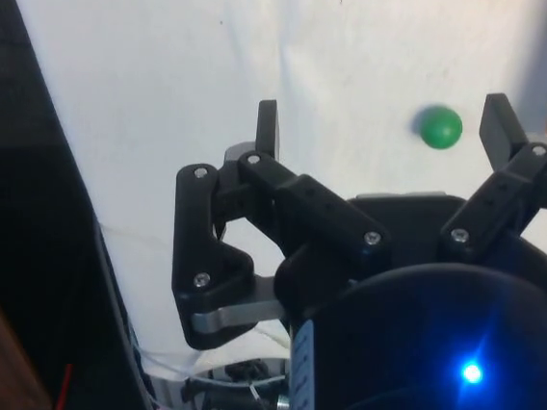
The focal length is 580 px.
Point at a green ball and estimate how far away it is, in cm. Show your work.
Location: (440, 127)
Edge pixels: (434, 147), (447, 108)
Size in the image = √((447 - 434)² + (147 - 108)²) = 41 px
True size ≈ 4.2 cm
Depth = focal length · true size / size in the image = 580 · 4.2 / 41 = 59.4 cm
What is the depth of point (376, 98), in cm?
61.0
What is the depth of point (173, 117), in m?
0.616
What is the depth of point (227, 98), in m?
0.602
